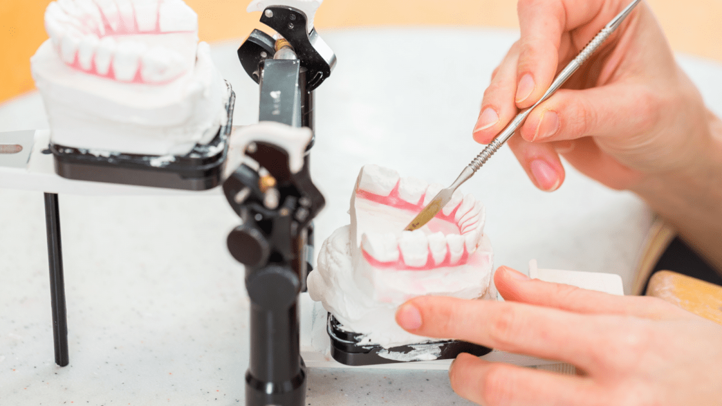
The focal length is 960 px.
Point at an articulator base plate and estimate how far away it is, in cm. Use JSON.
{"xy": [151, 165], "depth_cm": 31.9}
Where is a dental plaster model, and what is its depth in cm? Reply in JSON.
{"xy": [400, 255], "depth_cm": 34.7}
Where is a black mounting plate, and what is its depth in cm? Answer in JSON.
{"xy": [393, 355], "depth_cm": 36.5}
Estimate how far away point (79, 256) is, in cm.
46.3
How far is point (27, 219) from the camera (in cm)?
48.9
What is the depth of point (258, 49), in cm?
38.9
